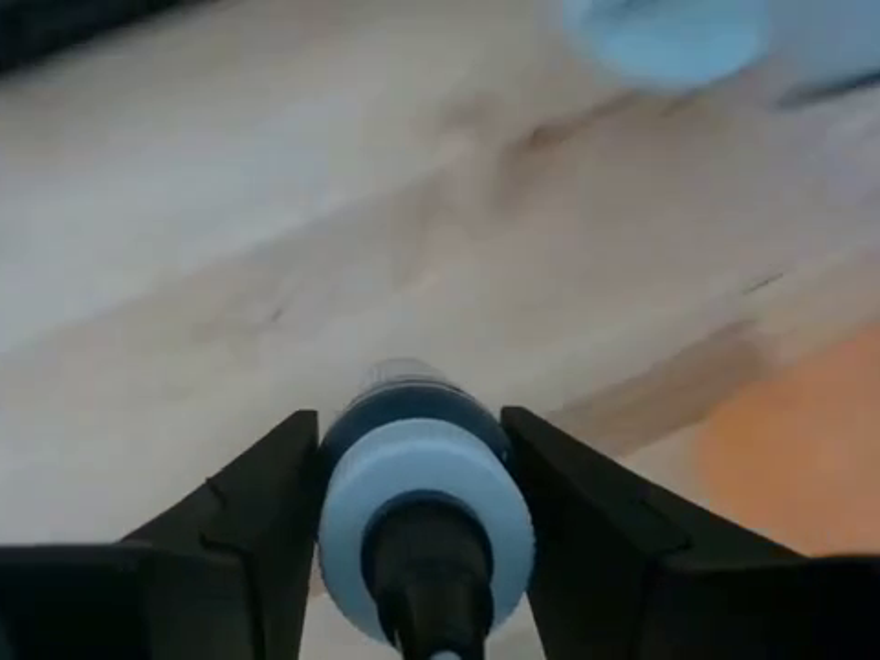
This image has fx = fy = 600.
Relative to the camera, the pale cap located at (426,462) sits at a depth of 8 centimetres.
